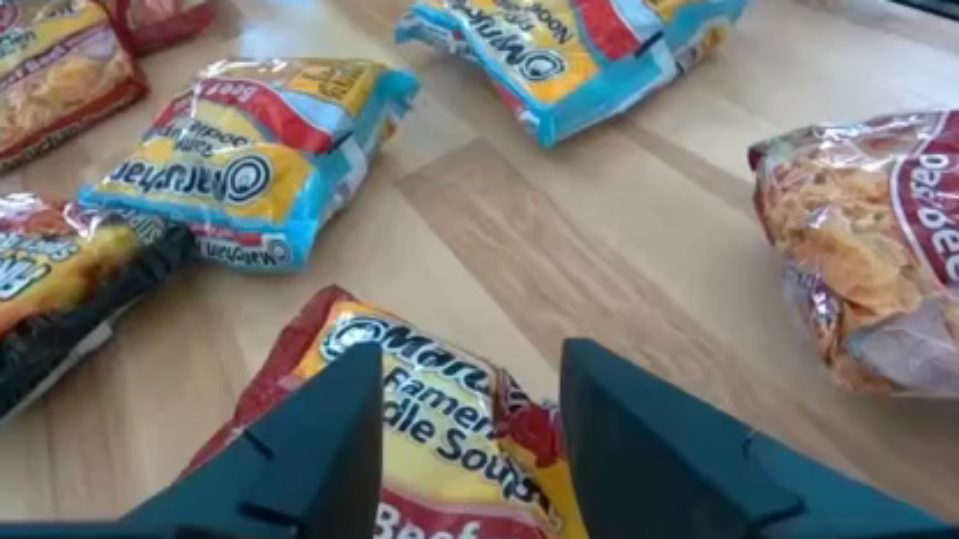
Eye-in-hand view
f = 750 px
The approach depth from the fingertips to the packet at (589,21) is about 24cm.
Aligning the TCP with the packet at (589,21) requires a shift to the right.
